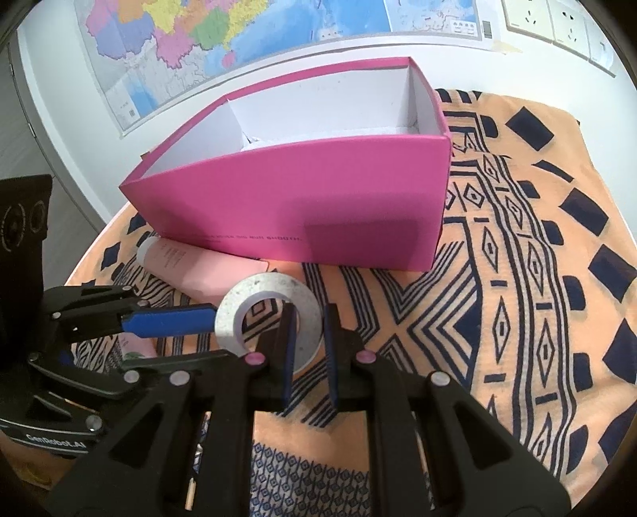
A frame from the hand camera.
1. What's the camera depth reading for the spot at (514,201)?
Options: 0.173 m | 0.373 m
0.173 m
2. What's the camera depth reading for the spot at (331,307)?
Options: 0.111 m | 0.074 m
0.111 m
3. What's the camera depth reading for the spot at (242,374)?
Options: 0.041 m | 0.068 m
0.068 m
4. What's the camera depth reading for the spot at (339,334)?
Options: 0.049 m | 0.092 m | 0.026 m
0.092 m
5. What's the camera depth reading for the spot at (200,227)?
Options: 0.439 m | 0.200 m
0.200 m
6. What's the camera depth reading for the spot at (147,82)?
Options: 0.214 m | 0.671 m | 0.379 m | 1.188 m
0.379 m
